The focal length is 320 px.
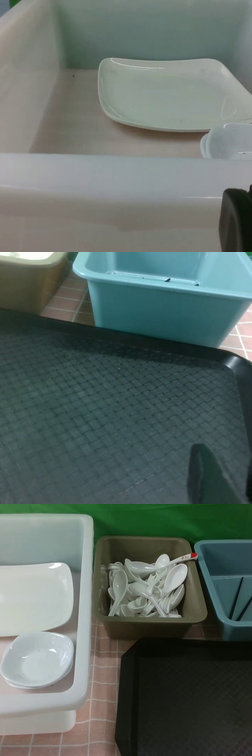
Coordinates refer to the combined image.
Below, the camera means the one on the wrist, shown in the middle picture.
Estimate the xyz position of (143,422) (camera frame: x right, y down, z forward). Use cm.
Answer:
(1.7, 4.4, 31.4)

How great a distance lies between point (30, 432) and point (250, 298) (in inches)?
10.70

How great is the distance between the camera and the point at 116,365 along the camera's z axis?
1.257ft

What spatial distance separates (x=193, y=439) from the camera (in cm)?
30.5

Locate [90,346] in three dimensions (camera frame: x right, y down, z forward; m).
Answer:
(-0.045, -0.041, 0.410)

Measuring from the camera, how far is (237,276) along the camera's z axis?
0.459 meters

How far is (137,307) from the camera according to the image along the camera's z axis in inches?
15.39

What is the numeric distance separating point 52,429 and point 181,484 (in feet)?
0.411

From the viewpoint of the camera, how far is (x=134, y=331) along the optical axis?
42.9 cm

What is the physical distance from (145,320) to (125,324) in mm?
29

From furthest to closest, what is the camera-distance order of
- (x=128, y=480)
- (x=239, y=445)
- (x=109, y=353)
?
1. (x=109, y=353)
2. (x=239, y=445)
3. (x=128, y=480)

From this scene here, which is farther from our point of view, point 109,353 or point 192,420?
point 109,353

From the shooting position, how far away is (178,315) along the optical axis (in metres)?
0.395

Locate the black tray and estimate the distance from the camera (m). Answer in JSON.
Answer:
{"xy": [61, 409], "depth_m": 0.315}

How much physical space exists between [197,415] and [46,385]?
6.46 inches

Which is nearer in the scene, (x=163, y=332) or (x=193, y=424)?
(x=193, y=424)

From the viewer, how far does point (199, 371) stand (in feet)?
1.293

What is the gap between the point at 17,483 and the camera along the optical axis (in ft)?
0.812
